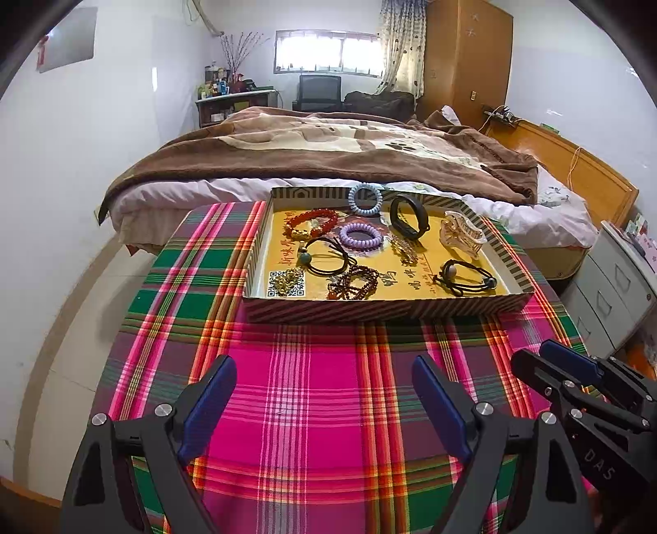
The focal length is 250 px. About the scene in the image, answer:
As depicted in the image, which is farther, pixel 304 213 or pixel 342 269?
pixel 304 213

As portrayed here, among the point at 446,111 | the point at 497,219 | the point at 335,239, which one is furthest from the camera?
the point at 446,111

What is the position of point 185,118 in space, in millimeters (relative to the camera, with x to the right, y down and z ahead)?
(-1217, -1468, 1582)

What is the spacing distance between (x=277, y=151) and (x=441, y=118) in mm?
1551

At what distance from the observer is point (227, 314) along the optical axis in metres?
0.231

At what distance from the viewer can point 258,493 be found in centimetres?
12.3

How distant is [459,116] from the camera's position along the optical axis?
1490 millimetres

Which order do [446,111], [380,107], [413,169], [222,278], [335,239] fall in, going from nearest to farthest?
1. [222,278]
2. [335,239]
3. [413,169]
4. [446,111]
5. [380,107]

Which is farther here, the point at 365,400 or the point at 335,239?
the point at 335,239

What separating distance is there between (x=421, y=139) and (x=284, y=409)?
147.4 cm

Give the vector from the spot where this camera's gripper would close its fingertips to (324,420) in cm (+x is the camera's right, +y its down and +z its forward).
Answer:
(-0.1, 6.3, 3.6)

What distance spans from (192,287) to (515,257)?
0.473 meters

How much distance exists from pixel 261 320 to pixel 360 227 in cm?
18.7

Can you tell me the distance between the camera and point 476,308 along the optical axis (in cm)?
23.0

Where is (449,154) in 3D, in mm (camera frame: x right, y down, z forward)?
(643, -693, 1066)

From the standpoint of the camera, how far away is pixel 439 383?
0.087m

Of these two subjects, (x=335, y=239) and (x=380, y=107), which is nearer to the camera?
(x=335, y=239)

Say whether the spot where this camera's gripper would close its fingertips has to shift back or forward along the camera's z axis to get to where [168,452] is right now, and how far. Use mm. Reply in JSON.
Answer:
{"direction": "back", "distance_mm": 81}

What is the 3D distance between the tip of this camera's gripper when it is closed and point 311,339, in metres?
0.089

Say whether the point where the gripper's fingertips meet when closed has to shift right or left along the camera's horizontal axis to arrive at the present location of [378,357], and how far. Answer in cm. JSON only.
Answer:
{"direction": "right", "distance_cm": 4.6}

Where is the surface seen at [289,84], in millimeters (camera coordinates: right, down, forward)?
(-374, -2094, 1956)

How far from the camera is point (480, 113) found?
1.430 metres

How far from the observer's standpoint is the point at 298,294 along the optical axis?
25.1 cm

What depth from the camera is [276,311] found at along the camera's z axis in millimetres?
213

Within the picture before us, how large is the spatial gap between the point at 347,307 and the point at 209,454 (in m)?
0.162

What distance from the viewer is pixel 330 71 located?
1903 millimetres

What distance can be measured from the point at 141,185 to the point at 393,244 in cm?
63.9
